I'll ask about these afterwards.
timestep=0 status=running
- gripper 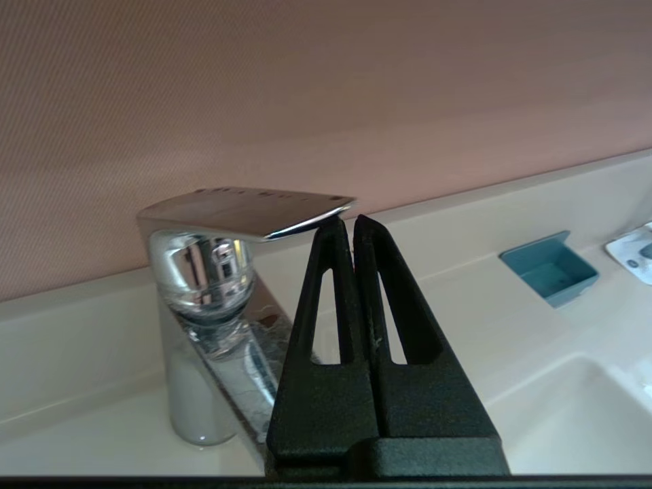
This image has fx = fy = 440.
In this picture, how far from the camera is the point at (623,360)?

The distance from the camera to the point at (623,360) comes out to 16.9 inches.

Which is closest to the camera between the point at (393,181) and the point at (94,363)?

Between the point at (393,181) and the point at (94,363), the one that comes first in depth is the point at (94,363).

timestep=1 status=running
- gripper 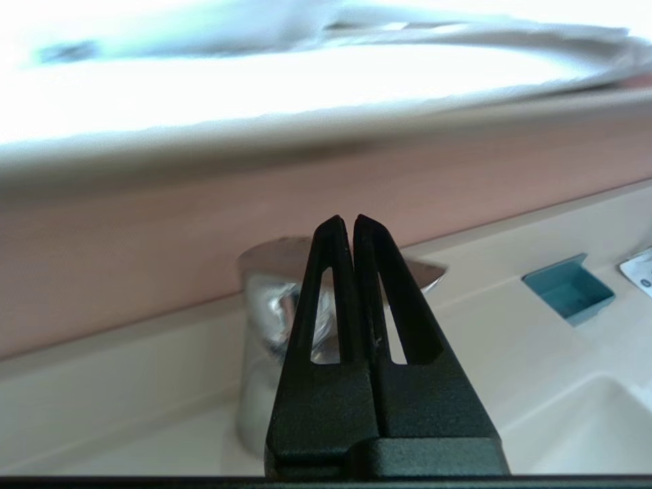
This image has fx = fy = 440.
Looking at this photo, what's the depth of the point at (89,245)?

Along the camera's viewing axis, the point at (89,245) is 9.0 inches out.

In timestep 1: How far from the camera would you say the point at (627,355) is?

Looking through the camera, the point at (627,355) is about 18.8 inches away.

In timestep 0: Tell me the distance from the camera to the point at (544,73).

The picture puts the point at (544,73) at a depth of 13.1 inches.

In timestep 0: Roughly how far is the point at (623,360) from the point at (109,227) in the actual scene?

The point at (109,227) lies at a distance from the point at (623,360) of about 18.3 inches.

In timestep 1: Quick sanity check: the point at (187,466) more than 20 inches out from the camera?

no

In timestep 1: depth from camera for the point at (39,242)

Seen from the camera, the point at (39,242) lies at a depth of 8.4 inches.

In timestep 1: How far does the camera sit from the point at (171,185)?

The depth of the point at (171,185) is 9.1 inches.

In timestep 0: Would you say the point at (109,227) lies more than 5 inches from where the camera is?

yes

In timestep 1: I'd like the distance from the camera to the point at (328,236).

The point at (328,236) is at a depth of 4.6 inches.

